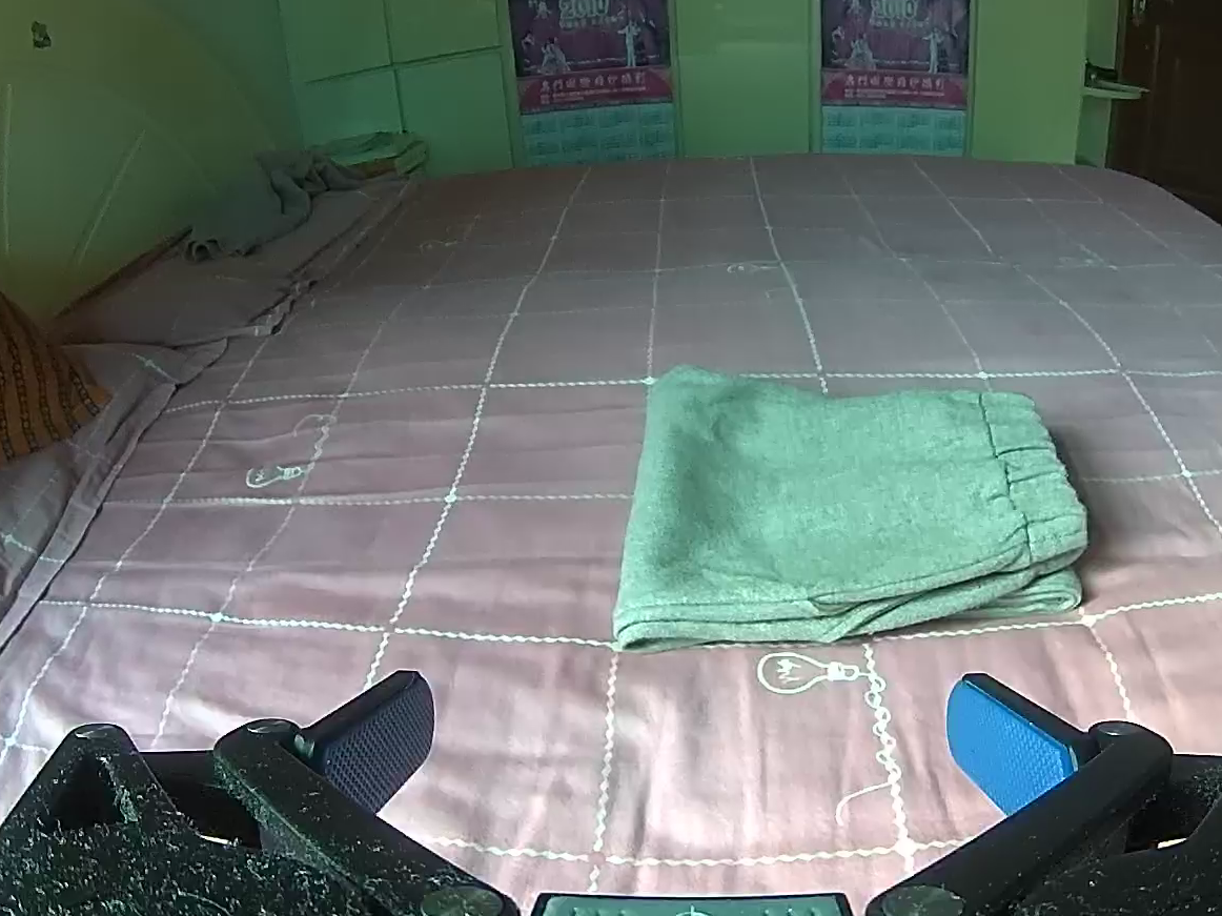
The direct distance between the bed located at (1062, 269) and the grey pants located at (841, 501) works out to 61.3 centimetres.
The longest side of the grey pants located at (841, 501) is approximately 30.2 centimetres.
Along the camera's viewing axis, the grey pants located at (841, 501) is 52.2 centimetres out.
